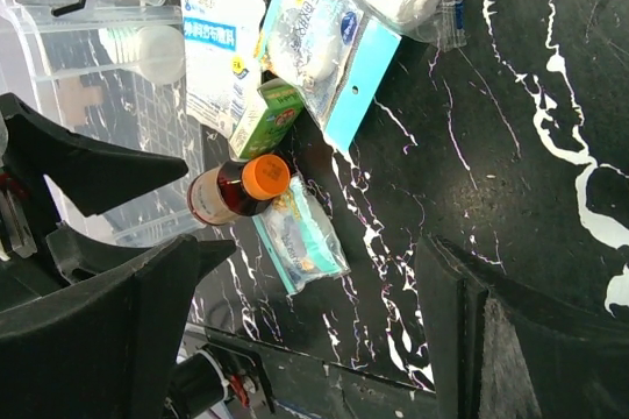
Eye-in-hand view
Does the bottle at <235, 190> measure under 0.07 m across?
1. Yes 2. No
=> 1
vertically in the picture, does the green box at <274, 106> go down or up to reach the packet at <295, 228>?
1. up 2. down
=> 2
If the packet at <295, 228> marks the destination, how far should the bottle at <235, 190> travel left/right, up/down and forward/back as the camera sees it?
1. 0.041 m right, 0.027 m down, 0.005 m forward 2. 0.041 m right, 0.027 m up, 0.005 m forward 3. 0.041 m left, 0.027 m down, 0.005 m forward 4. 0.041 m left, 0.027 m up, 0.005 m forward
=> 1
